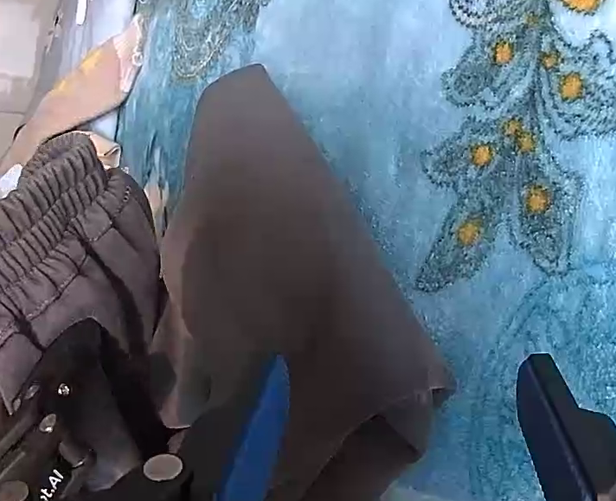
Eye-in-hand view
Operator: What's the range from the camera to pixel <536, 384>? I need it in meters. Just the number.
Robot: 0.094
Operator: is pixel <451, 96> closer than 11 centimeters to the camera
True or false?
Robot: False
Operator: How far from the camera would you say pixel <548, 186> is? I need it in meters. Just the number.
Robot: 0.139
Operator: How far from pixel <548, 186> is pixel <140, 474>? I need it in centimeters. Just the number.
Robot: 12.6
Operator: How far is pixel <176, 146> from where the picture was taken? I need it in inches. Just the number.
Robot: 16.6
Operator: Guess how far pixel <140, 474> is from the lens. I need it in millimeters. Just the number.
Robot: 79
